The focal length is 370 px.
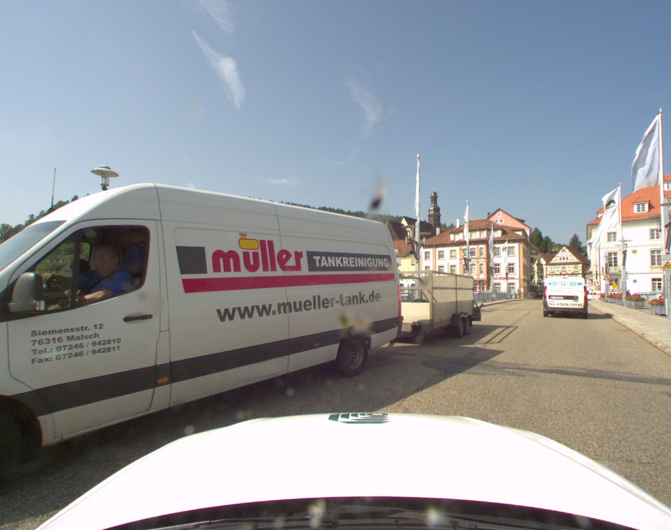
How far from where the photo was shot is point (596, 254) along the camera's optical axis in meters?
45.5

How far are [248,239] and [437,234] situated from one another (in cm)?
7560

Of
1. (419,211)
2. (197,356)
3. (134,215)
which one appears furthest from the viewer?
(419,211)

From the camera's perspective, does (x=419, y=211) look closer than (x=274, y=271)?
No

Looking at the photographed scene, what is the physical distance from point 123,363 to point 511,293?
57511 millimetres

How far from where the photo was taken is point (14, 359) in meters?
2.80

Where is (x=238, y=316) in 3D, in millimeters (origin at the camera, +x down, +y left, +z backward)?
(583, 1104, -4232)

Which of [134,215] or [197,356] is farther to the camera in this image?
[197,356]

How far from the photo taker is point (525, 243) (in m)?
66.1

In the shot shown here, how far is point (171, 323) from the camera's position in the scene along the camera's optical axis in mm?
3672

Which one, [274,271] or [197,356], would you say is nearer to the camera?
[197,356]

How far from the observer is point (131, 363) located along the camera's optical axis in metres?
3.39

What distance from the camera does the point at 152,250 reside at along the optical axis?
155 inches

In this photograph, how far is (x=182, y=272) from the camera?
12.5 feet

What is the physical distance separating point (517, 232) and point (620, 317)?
5480 centimetres

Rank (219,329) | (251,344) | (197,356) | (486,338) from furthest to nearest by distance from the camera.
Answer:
(486,338)
(251,344)
(219,329)
(197,356)

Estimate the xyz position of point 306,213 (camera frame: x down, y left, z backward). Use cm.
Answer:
(-75, 42, -541)

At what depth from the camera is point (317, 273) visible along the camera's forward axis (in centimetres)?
533

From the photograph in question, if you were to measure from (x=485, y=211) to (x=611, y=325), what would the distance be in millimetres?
67170

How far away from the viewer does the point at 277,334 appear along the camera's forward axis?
468cm

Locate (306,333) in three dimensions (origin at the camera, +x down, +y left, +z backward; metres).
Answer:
(0.94, 0.40, -5.05)

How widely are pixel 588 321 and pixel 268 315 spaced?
46.4ft

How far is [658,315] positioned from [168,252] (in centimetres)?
1988
